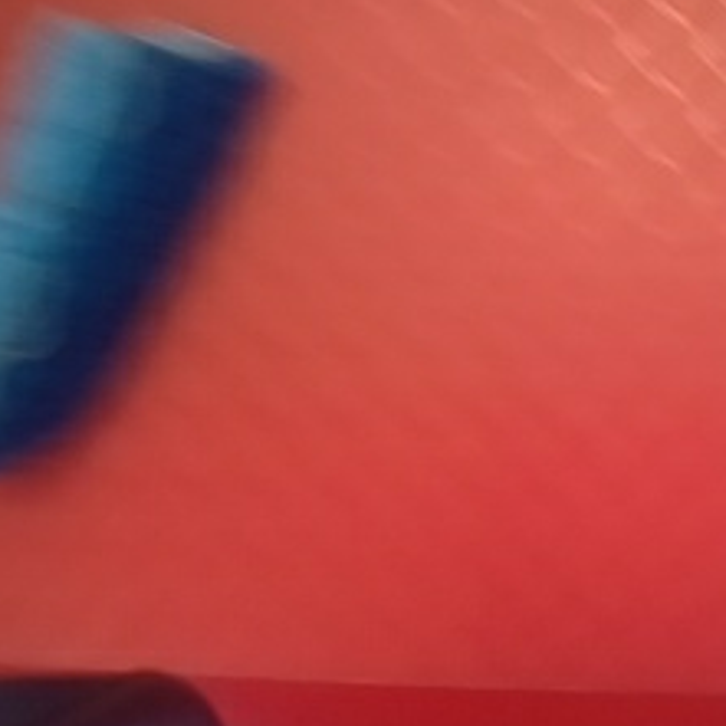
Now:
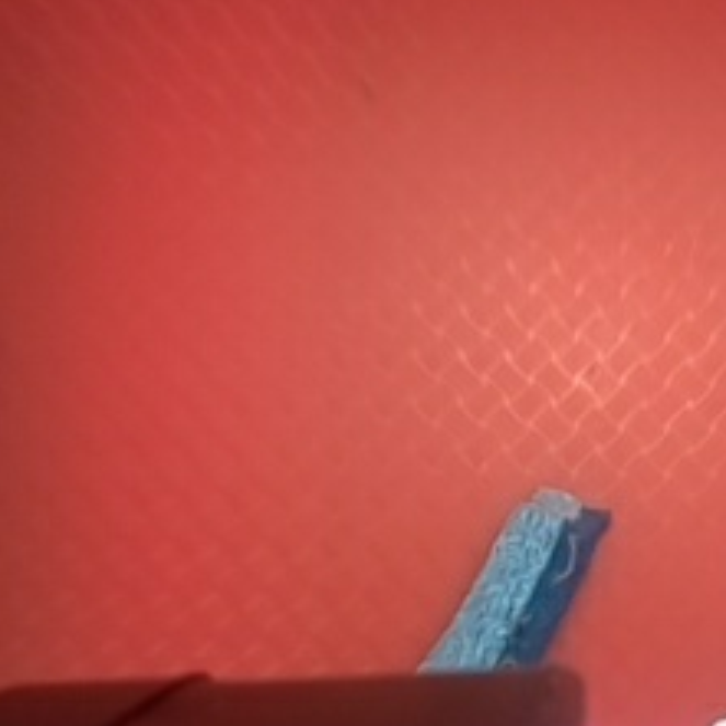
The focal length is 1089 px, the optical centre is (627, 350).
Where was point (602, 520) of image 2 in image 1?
[254, 62]
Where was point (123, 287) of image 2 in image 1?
out of view
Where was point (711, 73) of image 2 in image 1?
out of view
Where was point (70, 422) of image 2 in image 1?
out of view
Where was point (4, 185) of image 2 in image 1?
out of view
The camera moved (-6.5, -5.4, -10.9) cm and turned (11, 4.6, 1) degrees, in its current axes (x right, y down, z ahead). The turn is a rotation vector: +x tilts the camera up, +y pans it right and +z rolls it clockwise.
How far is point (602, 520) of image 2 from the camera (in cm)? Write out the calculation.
Match in image 1: (254, 62)
Lens distortion: small
With the camera's turn undone = (254, 62) rotated by (-11, -4.6, -1) degrees = (163, 279)
Disparity in x = 163 − 602 = -439 px
Pixels from centre = 163 − 627 = -464 px
Depth = (focal length × move right − pixels from centre × move ahead) ÷ disparity = (1089 × (-6.5) − (-464) × (-10.9)) ÷ (-439) = (-7078.5 − 5057.6) ÷ (-439) = -12136.1 ÷ (-439) = 27.6 cm
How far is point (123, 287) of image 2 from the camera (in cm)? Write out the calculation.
Match in image 1: out of view, so can't triangulate
Estimated depth ≈ 27.8 cm
